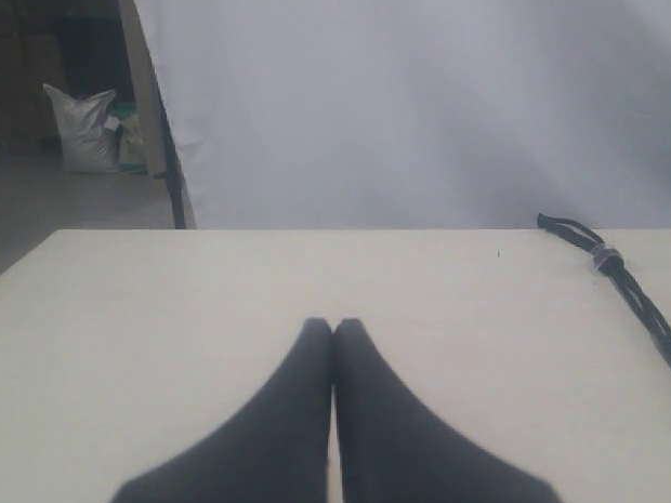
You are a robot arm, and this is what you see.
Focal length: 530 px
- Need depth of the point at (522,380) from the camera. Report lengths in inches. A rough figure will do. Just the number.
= 17
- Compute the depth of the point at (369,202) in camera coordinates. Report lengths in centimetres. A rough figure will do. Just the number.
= 89
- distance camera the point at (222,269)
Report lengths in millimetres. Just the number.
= 612
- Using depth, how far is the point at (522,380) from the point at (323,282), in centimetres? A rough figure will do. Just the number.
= 23
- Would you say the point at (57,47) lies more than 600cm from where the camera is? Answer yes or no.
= No
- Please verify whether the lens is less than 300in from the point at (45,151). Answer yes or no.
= Yes
